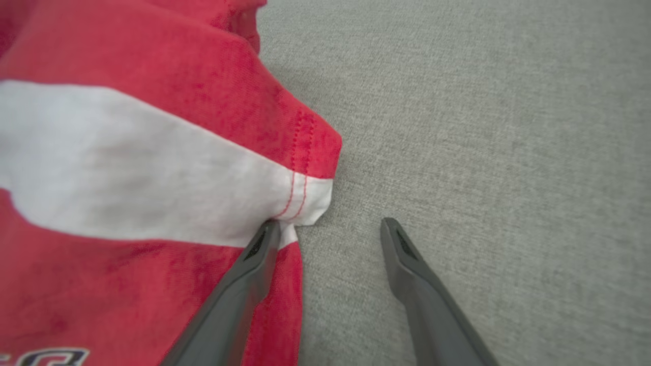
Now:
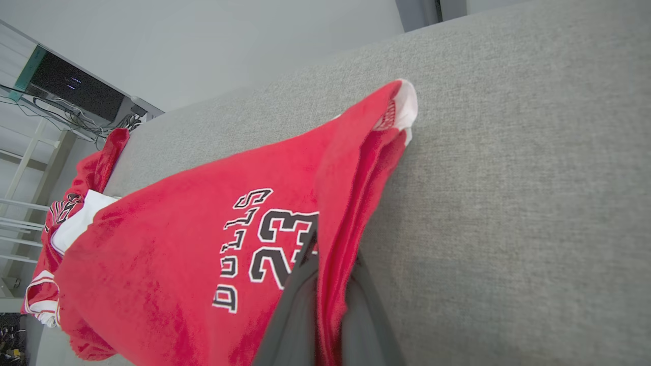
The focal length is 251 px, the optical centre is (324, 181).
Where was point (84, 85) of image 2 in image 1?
out of view
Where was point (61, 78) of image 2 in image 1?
out of view
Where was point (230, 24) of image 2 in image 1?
out of view
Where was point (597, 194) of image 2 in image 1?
out of view
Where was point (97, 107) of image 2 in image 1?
out of view
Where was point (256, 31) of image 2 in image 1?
out of view
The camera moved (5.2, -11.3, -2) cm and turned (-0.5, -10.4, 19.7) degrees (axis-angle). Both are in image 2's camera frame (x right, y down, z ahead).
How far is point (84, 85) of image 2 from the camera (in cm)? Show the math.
Same point in image 1: out of view, so can't triangulate
Depth by eye ≈ 130.4 cm
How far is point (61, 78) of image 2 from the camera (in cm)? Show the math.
Same point in image 1: out of view, so can't triangulate
Depth by eye ≈ 122.6 cm
